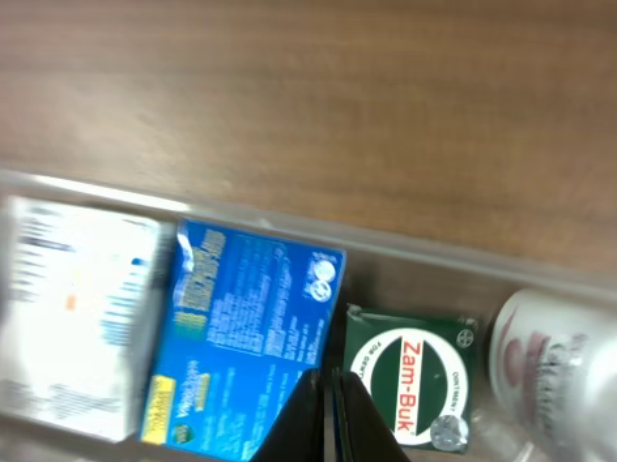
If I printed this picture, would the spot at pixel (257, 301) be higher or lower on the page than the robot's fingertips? higher
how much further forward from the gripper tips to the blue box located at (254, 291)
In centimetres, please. about 10.0 centimetres
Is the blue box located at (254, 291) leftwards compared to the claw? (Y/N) Y
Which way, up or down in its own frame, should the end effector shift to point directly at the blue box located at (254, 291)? down
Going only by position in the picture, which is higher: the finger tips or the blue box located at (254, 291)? the blue box located at (254, 291)
